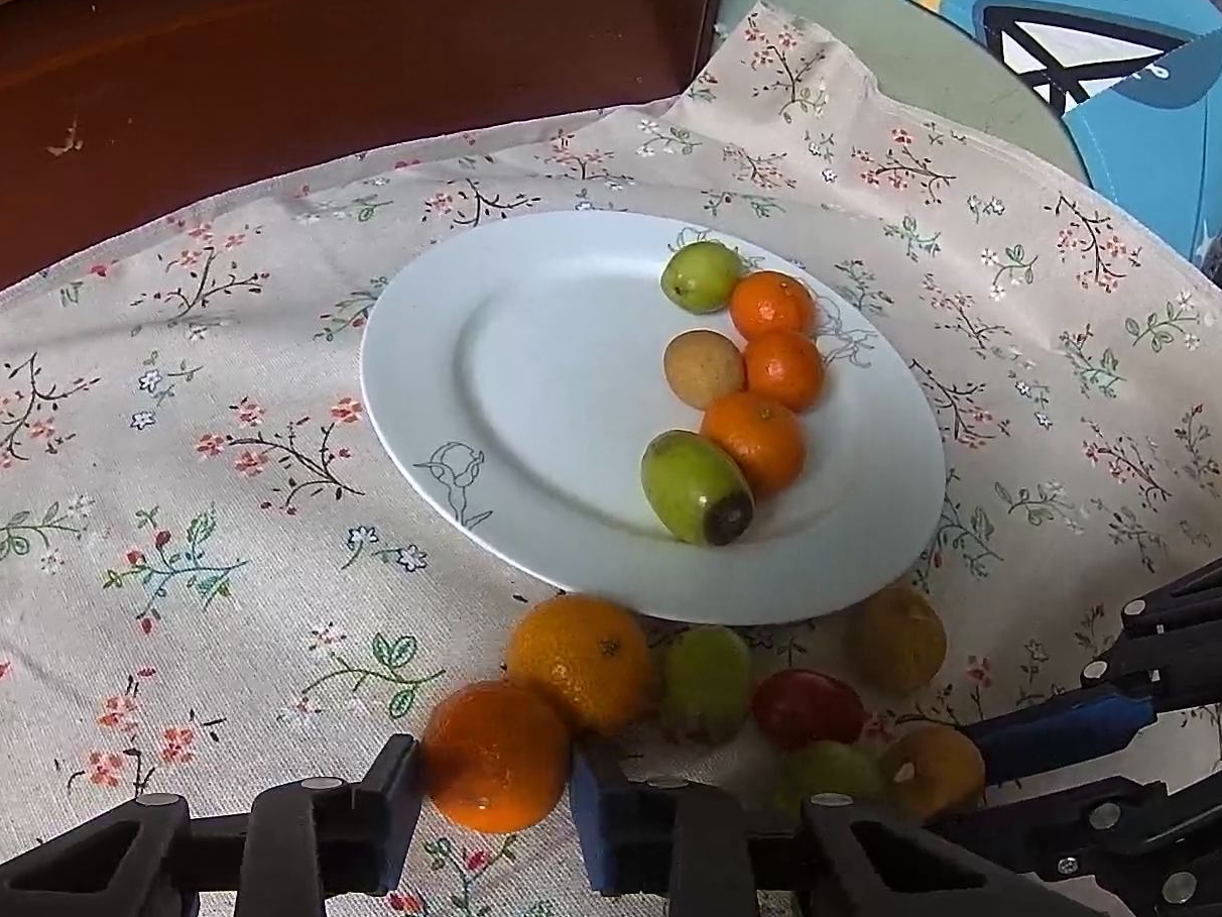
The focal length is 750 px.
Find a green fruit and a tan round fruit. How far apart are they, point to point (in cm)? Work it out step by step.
Green fruit: pixel (698, 494), depth: about 19.1 cm
Tan round fruit: pixel (703, 366), depth: about 23.0 cm
Offset in the image plane: about 4.8 cm
Depth offset = 23.0 - 19.1 = 3.9 cm
Total distance = sqrt(offset in the image plane^2 + depth offset^2) = sqrt(4.8^2 + 3.9^2) = 6.2 cm
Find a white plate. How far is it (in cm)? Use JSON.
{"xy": [518, 393], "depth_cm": 24.3}
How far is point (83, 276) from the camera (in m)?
0.266
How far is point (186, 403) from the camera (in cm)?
23.9
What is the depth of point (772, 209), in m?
0.337
